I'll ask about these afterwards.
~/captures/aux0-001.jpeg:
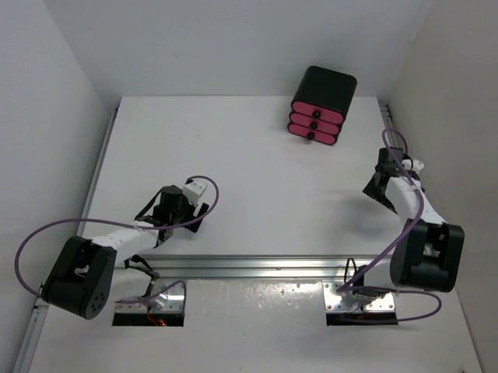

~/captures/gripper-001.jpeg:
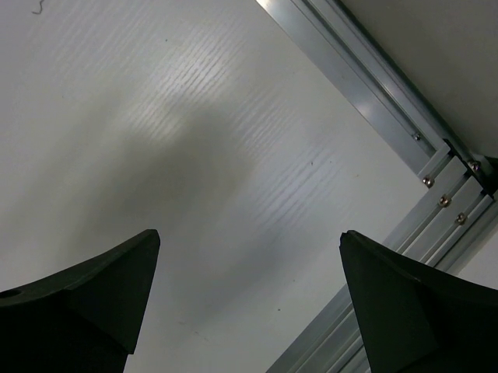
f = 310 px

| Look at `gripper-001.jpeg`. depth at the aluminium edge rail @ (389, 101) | 239 mm. |
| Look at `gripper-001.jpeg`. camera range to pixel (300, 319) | 260 mm. |
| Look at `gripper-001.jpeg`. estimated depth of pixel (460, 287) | 77 mm. |
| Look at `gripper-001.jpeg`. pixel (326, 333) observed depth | 270 mm. |
